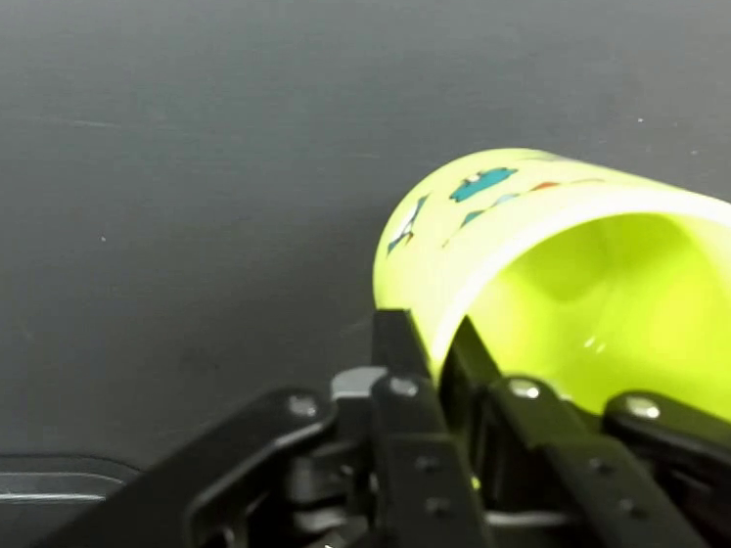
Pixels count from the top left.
Which one is more in the foreground, the surface at x=435, y=363 or the cup at x=646, y=306? -> The surface at x=435, y=363.
I want to know how far the surface at x=328, y=271 is from the camera. -> About 13.6 inches.
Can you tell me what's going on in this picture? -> A black robotic gripper is at the rim of a bright yellow-green cup lying on its side on a dark surface.
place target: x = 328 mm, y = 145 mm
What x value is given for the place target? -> The x value for the place target is 328 mm.
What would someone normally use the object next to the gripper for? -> Holding a drink
Find the depth of the surface at x=92, y=407. -> About 14.3 inches.
Give me the range from the camera to the surface at x=148, y=252. -> About 13.2 inches.
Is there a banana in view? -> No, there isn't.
